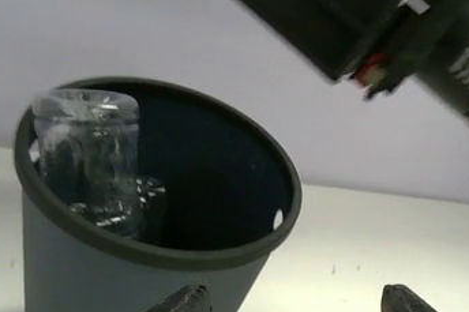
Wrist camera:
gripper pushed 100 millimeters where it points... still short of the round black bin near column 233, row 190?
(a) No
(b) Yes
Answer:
b
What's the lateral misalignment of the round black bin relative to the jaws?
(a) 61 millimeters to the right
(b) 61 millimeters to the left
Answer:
b
